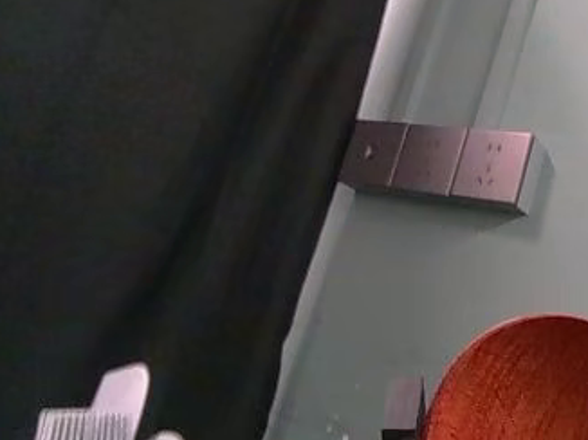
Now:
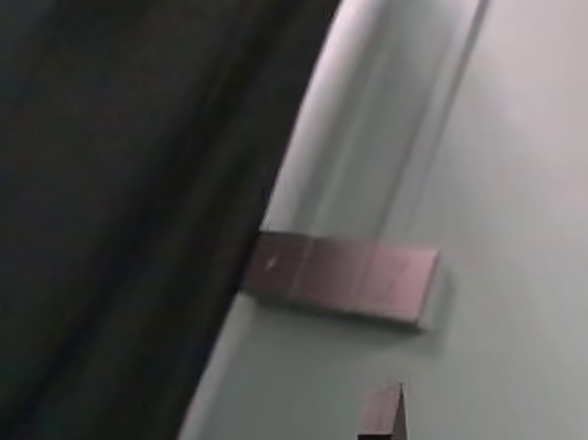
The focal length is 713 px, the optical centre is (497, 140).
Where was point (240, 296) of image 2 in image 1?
[341, 185]
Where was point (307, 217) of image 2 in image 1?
[402, 103]
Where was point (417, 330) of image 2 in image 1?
[515, 214]
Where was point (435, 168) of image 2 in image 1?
[527, 51]
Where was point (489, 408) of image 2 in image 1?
out of view
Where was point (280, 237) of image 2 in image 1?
[375, 125]
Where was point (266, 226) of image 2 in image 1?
[361, 115]
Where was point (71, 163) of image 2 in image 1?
[171, 57]
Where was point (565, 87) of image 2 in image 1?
out of view
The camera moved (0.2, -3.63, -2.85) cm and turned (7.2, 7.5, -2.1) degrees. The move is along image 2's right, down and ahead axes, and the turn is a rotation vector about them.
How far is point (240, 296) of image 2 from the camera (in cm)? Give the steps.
Same point in image 1: (341, 185)
Lens distortion: small
With the camera's turn undone = (341, 185) rotated by (-7.2, -7.5, 2.1) degrees = (233, 272)
Disparity in y = 272 - 296 = -24 px
Pixels from centre = 272 - 140 = 132 px
Depth = (focal length * move down - pixels from centre * move ahead) / disparity = (713 * (-3.63) - 132 * (-2.85)) / (-24) = (-2588.19 - (-376.2)) / (-24) = -2211.99 / (-24) = 92.2 cm
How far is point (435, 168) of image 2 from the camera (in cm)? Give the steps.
Same point in image 1: (527, 51)
Lens distortion: small
With the camera's turn undone = (527, 51) rotated by (-7.2, -7.5, 2.1) degrees = (435, 140)
Disparity in y = 140 - 168 = -28 px
Pixels from centre = 140 - 140 = 0 px
Depth = (focal length * move down - pixels from centre * move ahead) / disparity = (713 * (-3.63) - 0 * (-2.85)) / (-28) = (-2588.19 - 0) / (-28) = -2588.19 / (-28) = 92.4 cm
